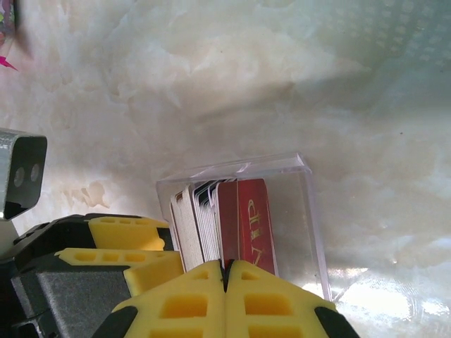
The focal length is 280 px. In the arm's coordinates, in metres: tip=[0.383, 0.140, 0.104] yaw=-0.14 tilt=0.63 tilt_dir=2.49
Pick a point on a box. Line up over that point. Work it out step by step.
Box: pixel (285, 172)
Going straight down, the gripper lands at: (307, 209)
Error right in the image ≈ -0.014 m
Error up in the image ≈ 0.021 m
Image right, in the arm's axes = (cos(yaw), sin(yaw)) = (cos(-0.14), sin(-0.14)) = (0.990, -0.140)
Image up, in the arm's axes = (-sin(yaw), cos(yaw)) = (0.140, 0.990)
Move = error right × image right + error up × image up = -0.014 × (0.990, -0.140) + 0.021 × (0.140, 0.990) = (-0.011, 0.023) m
Target = tip + move = (0.383, 0.140) + (-0.011, 0.023) = (0.372, 0.163) m
Length of the move = √((-0.011)² + 0.023²) = 0.025 m
Lined up before the move (within 0.02 m)? 0.025 ≥ 0.02, so no
